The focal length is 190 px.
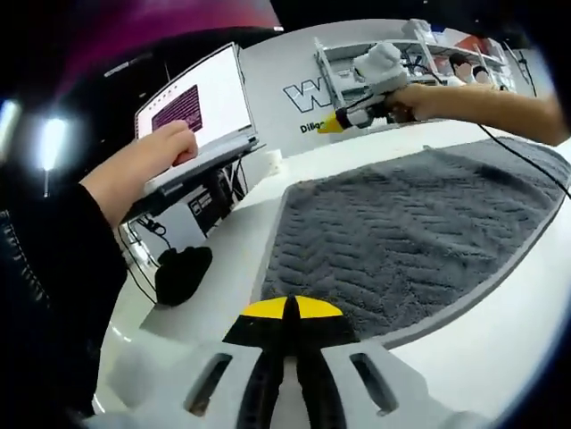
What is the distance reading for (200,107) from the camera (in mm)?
311

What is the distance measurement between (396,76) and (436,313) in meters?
0.280

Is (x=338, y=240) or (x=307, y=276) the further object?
(x=338, y=240)

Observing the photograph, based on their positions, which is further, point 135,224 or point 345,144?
point 135,224

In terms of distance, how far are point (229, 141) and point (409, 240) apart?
1.023 feet

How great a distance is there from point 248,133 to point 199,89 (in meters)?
0.172

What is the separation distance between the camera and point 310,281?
0.140m

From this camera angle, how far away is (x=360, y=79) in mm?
1779

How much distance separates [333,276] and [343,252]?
0.029 meters

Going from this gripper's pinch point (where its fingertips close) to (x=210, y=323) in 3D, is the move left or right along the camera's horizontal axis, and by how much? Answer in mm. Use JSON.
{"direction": "left", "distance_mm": 64}

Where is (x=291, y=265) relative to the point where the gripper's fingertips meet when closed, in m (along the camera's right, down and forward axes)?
(0.005, -0.005, 0.042)

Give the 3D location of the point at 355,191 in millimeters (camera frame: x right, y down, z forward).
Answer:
(97, -33, 262)

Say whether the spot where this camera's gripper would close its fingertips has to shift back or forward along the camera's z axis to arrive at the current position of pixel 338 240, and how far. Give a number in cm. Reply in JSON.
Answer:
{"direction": "forward", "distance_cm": 5.1}

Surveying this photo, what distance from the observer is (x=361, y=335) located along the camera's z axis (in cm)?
8.5

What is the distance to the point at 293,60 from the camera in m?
2.110

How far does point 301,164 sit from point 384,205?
53.6 cm

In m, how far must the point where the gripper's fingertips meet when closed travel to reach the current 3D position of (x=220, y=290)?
0.083

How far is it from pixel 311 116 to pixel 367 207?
8.763 feet

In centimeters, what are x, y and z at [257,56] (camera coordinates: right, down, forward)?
(-47.4, -236.8, 208.5)

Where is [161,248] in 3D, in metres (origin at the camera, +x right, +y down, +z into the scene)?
(-1.622, 0.437, 1.998)

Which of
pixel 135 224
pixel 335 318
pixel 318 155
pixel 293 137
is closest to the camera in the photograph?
pixel 335 318

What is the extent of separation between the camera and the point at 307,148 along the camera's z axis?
8.769 feet

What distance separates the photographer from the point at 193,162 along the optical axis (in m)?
0.139

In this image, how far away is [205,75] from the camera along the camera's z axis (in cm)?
29.4

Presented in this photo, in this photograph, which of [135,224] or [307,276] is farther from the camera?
[135,224]

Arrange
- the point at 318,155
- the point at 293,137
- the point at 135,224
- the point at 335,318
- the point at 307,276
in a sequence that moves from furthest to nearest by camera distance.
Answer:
the point at 293,137 → the point at 135,224 → the point at 318,155 → the point at 307,276 → the point at 335,318

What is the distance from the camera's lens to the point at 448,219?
0.131 m
